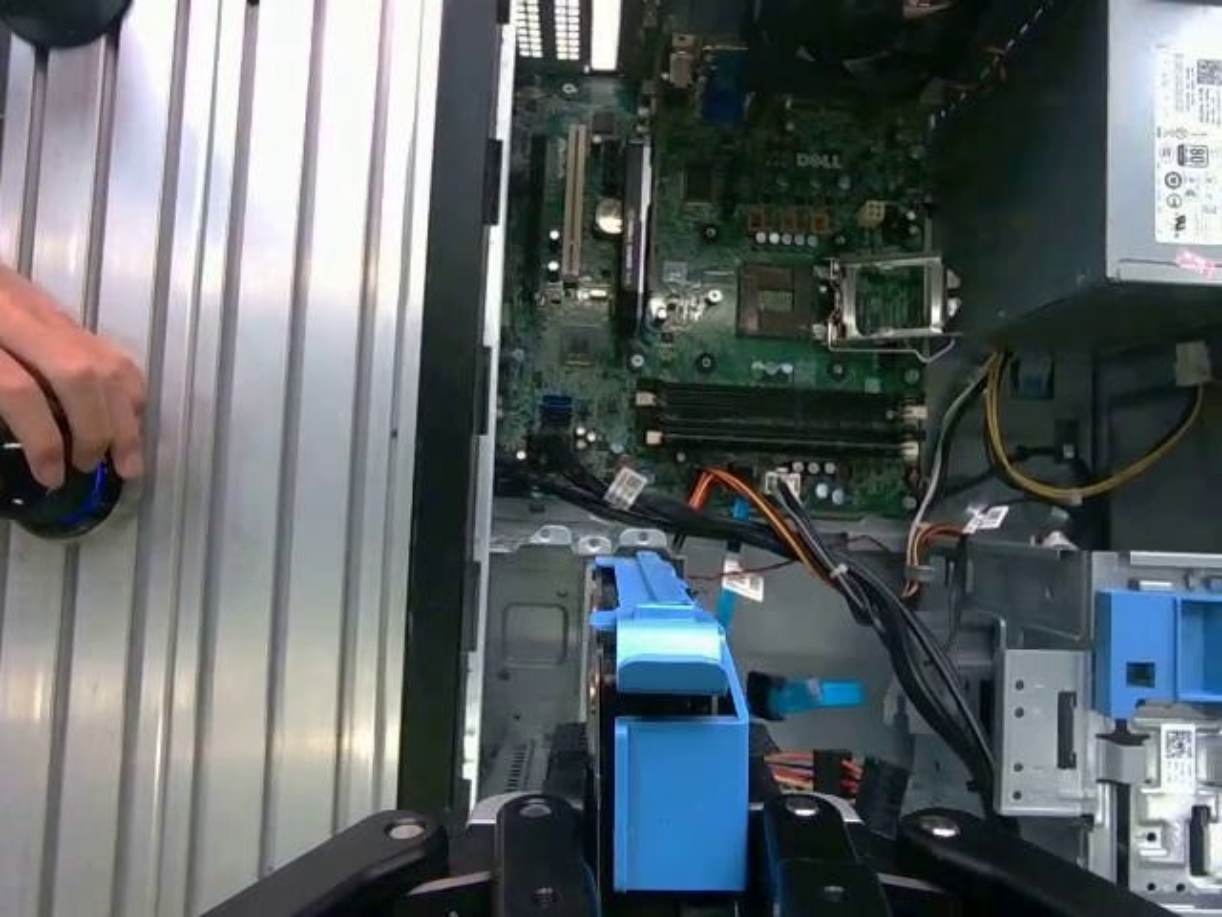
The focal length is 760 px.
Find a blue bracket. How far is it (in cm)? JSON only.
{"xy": [680, 765], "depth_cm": 10.9}
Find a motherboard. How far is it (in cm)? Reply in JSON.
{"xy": [690, 209], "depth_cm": 42.9}
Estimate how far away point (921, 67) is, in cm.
36.3
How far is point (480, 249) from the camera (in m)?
0.266
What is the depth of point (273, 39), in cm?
44.6
